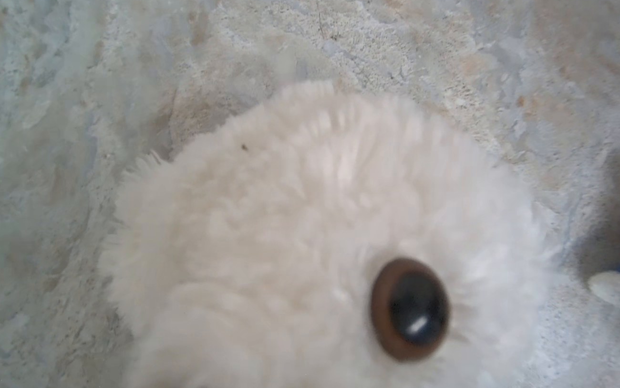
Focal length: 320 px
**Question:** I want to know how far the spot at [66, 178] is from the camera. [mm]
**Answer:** Roughly 156mm from the viewpoint.

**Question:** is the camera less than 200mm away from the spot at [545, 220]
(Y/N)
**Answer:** Y

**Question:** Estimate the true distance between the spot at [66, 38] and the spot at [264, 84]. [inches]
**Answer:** I get 4in.

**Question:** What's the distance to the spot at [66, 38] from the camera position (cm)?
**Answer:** 17cm, roughly.

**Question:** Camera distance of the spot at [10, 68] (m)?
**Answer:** The camera is 0.16m from the spot at [10, 68].

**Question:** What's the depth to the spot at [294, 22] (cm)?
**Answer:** It's roughly 17cm from the lens.

